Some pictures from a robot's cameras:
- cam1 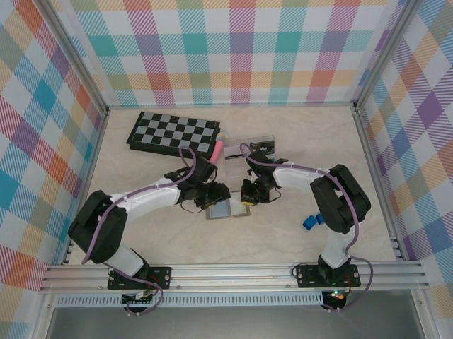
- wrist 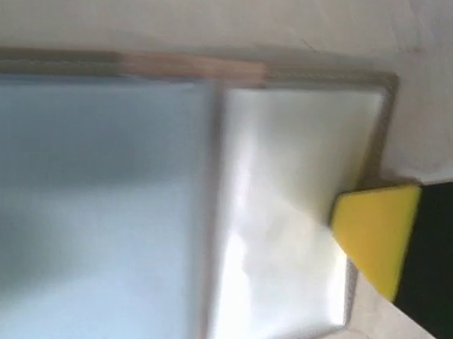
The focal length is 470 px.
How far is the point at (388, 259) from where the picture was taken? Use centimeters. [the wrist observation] 13.6 centimetres
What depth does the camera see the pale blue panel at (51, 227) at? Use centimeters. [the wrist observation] 11.6 centimetres
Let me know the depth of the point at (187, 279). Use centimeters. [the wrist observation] 14.2 centimetres
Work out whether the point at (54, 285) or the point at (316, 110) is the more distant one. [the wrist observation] the point at (316, 110)
